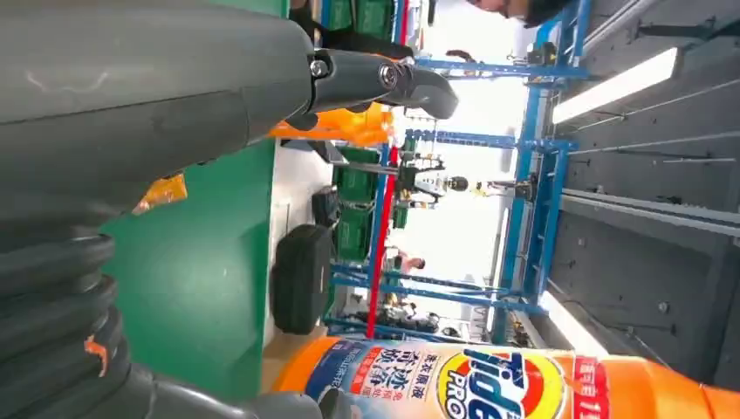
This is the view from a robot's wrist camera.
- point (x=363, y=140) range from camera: 0.676 m
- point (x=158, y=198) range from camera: 0.507 m
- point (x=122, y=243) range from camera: 0.470 m
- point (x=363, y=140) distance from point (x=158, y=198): 0.341 m
